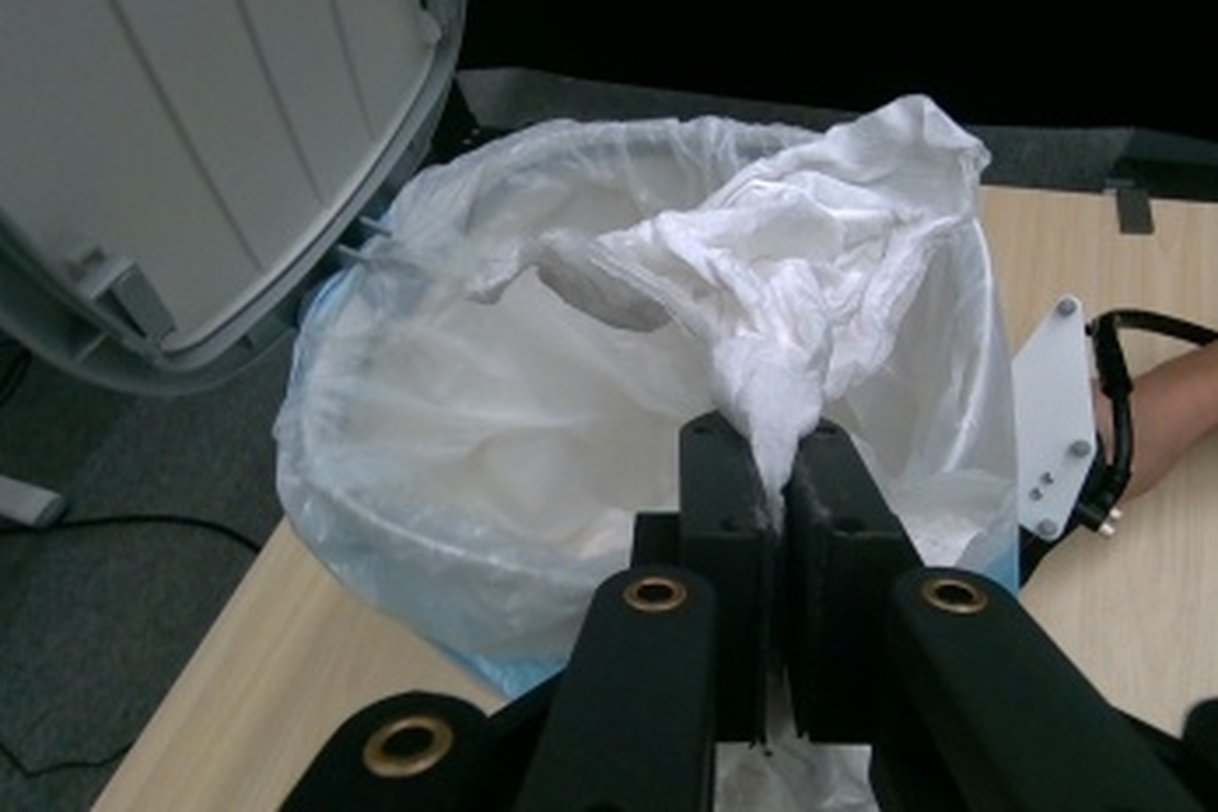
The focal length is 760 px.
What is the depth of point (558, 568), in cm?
18.7
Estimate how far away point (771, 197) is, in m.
0.14
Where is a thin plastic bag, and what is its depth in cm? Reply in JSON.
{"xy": [631, 274], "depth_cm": 12.9}
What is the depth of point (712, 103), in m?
1.66
